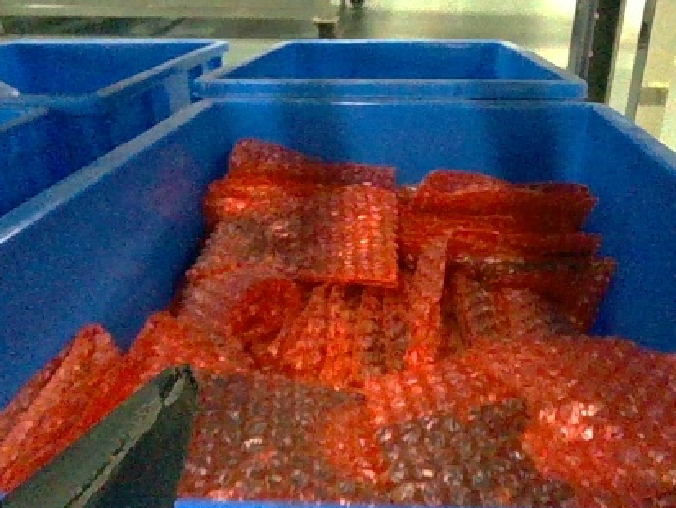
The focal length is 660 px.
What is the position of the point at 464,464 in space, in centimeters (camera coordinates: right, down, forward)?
(4.9, 8.2, 25.5)

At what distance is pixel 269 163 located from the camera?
534 millimetres

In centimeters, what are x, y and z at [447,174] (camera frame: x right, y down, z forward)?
(8.1, -5.9, 47.8)

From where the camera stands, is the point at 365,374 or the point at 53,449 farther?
the point at 365,374

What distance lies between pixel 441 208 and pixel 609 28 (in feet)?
1.51

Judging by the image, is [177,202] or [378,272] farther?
[177,202]

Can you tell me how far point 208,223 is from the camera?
1.694ft

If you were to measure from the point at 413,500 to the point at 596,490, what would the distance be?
68 mm

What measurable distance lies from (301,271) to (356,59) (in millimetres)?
644

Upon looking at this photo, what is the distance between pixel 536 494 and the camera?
23.9 centimetres

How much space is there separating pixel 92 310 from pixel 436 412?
18.5 cm

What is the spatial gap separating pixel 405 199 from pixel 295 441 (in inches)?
11.22

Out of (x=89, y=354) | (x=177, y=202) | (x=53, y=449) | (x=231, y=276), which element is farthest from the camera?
(x=177, y=202)

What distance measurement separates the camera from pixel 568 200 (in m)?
0.47

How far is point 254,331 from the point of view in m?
0.37

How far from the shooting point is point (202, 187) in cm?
51.8

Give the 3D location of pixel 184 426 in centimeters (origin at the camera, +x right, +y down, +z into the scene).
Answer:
(-2.2, 2.5, 9.8)

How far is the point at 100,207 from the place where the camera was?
0.36 m

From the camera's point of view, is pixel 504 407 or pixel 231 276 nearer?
pixel 504 407

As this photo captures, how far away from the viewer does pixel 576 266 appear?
0.45 meters

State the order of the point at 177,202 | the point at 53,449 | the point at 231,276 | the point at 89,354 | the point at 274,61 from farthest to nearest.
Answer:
the point at 274,61 → the point at 177,202 → the point at 231,276 → the point at 89,354 → the point at 53,449

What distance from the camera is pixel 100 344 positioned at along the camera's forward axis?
324 millimetres

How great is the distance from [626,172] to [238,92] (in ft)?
1.08
